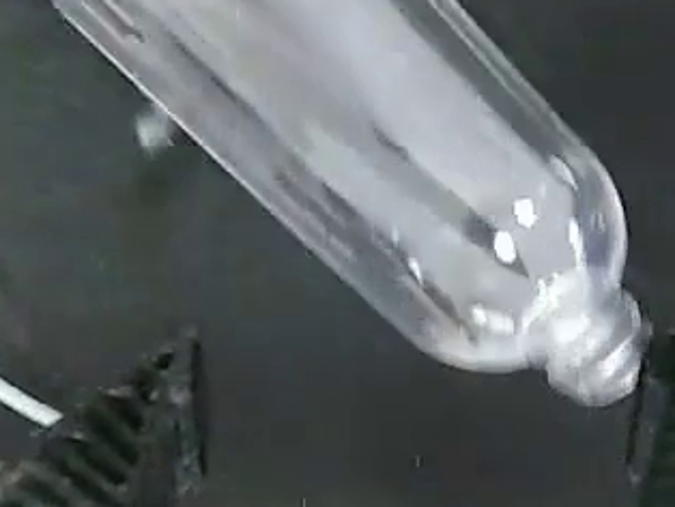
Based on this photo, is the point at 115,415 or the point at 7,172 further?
the point at 7,172

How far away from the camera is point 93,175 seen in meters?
0.179

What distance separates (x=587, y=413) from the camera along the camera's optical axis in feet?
0.665

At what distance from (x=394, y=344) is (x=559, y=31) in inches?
2.70

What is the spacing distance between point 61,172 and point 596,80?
3.83 inches

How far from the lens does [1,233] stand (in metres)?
0.185

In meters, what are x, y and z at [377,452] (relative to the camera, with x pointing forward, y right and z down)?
(0.209, 0.008, 0.042)

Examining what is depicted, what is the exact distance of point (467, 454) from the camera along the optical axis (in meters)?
0.208

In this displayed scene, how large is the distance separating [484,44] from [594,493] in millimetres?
102

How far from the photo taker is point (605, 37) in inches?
6.56

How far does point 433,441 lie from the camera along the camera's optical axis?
20.7 cm

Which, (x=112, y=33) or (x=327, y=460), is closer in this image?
(x=112, y=33)

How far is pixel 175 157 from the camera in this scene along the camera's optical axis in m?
0.178

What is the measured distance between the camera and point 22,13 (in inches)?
6.50

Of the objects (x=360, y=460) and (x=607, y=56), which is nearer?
(x=607, y=56)

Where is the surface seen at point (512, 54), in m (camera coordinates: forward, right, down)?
(0.168, 0.030, -0.034)
